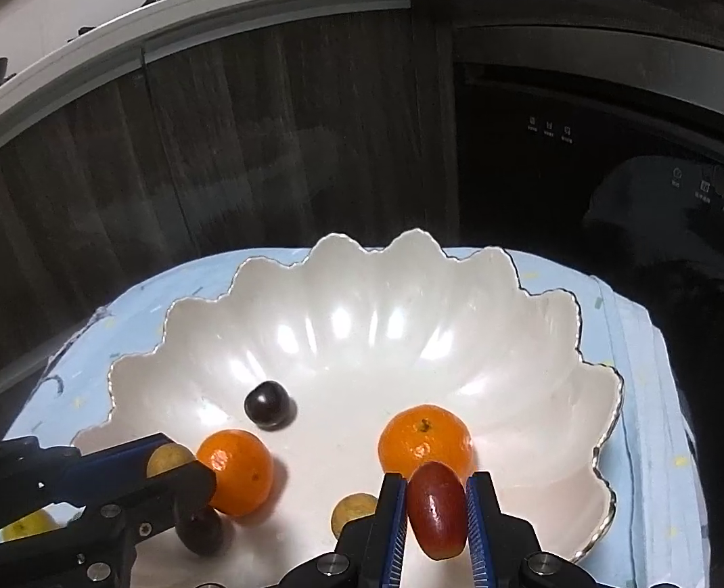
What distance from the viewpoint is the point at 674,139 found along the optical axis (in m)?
0.24

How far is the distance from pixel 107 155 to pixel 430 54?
18.11 inches

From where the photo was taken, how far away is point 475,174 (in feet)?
1.83

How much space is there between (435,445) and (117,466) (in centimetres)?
13.8

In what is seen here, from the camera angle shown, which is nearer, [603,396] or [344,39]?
[603,396]

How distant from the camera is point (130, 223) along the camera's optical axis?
0.52 metres

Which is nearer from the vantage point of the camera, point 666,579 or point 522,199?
point 666,579

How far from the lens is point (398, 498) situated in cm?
9.7

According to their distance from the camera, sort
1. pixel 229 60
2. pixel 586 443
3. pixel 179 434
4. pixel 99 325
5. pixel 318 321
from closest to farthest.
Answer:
pixel 586 443 → pixel 179 434 → pixel 318 321 → pixel 99 325 → pixel 229 60

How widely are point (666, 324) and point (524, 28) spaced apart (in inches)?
13.34

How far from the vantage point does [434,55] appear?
1.766 ft

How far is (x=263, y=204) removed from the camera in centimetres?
58.0

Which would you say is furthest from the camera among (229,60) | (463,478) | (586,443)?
(229,60)

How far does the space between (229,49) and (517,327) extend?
490mm

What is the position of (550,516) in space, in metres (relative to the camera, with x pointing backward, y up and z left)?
(-0.129, -0.083, -0.070)

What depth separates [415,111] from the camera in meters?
0.58

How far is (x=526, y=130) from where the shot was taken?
0.42 meters

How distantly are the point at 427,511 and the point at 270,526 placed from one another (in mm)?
125

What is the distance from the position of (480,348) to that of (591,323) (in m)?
0.09

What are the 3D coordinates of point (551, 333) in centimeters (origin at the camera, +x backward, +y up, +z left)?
(-19.7, -1.8, -9.6)

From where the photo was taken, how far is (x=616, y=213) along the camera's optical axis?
334 millimetres

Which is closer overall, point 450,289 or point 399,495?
point 399,495

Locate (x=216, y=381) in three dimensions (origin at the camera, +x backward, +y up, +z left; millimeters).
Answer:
(-275, -57, 103)
